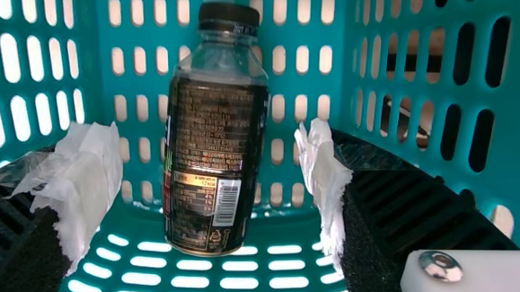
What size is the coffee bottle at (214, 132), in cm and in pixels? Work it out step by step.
Real span ~ 16.4 cm
Endpoints: (203, 255), (227, 3)
Span in pixels = sqrt((227 - 203)**2 + (255 - 3)**2) = 253 px
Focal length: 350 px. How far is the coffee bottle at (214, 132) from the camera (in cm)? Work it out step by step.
Depth = focal length * real span / span in pixels = 350 * 16.4 / 253 = 22.7 cm
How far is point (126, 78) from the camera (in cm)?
28.3
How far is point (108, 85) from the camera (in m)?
0.28
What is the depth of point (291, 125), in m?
0.28
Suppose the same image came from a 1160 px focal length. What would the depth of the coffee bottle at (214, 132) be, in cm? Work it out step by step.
Depth = focal length * real span / span in pixels = 1160 * 16.4 / 253 = 75.2 cm
